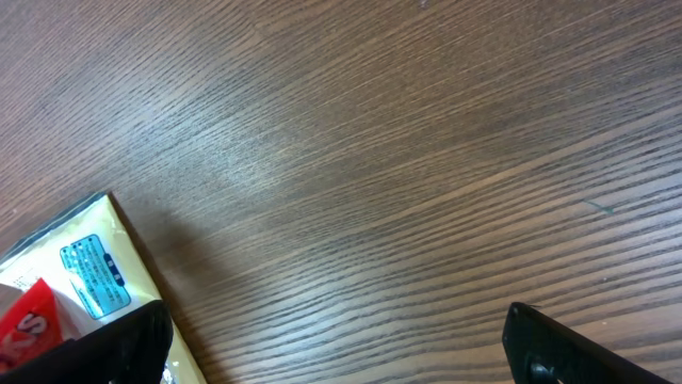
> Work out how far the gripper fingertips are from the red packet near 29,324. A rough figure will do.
About 27 centimetres.
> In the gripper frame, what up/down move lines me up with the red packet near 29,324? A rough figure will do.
12 centimetres down.
